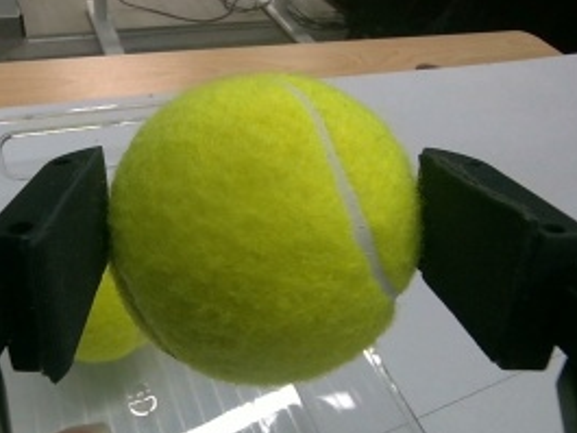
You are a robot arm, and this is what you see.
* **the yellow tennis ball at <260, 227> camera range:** 74 mm
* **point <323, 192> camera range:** 76 mm
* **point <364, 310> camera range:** 82 mm
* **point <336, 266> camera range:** 77 mm
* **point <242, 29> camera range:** 1989 mm
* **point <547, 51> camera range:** 706 mm
